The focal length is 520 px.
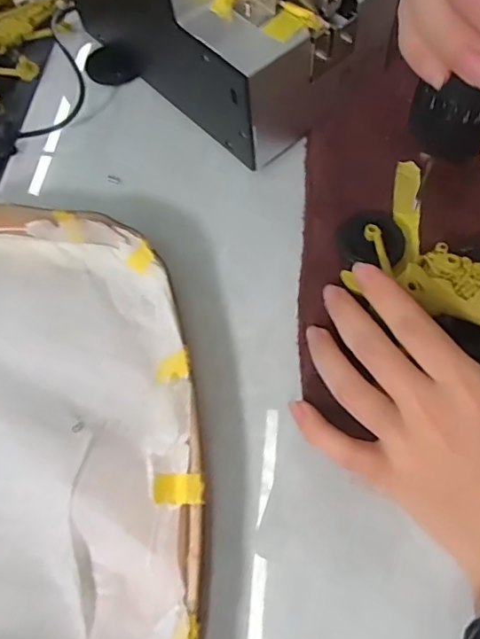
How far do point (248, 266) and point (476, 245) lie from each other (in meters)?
0.130

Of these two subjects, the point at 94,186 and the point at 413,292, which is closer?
the point at 413,292

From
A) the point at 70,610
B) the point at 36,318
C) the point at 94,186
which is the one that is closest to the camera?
the point at 70,610

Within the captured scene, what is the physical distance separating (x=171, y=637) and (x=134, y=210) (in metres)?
0.214

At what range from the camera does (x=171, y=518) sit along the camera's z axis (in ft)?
0.811

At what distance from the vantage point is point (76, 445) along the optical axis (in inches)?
10.43

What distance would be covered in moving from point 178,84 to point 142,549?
269 mm

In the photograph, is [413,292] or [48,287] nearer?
[413,292]

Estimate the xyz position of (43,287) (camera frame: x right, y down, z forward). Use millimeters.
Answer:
(-107, -20, 300)

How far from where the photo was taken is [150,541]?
247mm

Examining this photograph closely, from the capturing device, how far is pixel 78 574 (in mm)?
253

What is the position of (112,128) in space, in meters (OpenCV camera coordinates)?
(-0.085, -0.129, 0.342)

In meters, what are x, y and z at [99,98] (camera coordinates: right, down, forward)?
(-0.096, -0.153, 0.350)

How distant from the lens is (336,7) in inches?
10.29

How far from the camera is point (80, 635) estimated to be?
0.245 metres

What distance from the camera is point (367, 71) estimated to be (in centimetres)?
29.9

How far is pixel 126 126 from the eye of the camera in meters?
0.341

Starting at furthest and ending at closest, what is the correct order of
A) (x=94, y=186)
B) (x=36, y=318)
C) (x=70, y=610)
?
(x=94, y=186), (x=36, y=318), (x=70, y=610)

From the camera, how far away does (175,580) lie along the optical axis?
24.2 cm

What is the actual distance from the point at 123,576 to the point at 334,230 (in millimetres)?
191

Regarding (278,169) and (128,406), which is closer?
(128,406)

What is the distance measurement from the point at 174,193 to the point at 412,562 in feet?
0.760

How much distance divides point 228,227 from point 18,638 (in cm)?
21.0
